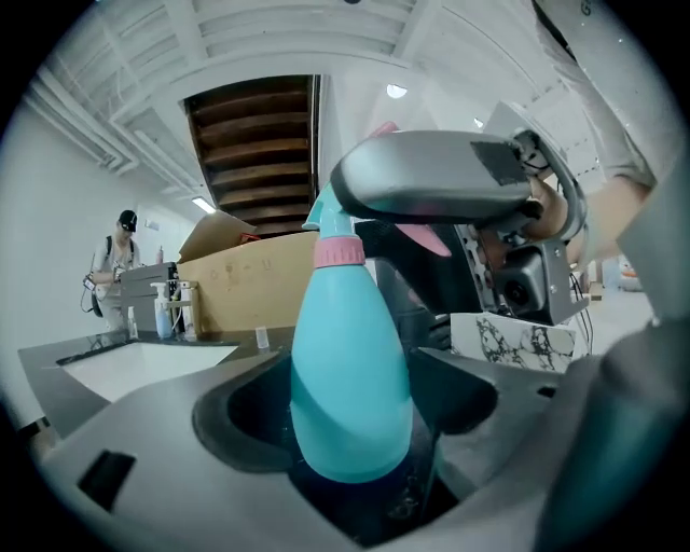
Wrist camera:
Operator: Nearer to camera: the point at column 444, row 306, or the point at column 452, row 342?
Robot: the point at column 444, row 306
Operator: Can you tell how far the point at column 454, row 271 is from the camera?
Robot: about 109 millimeters
Operator: I need to know if the point at column 343, row 130 is closer than 2000 millimeters to the camera.
Robot: yes
Operator: Would you say the point at column 217, row 224 is behind the point at column 278, row 220, depth-wise, from the camera's view?
Robot: no
Operator: Camera-to-point at column 353, row 273 range?
Robot: about 79 millimeters
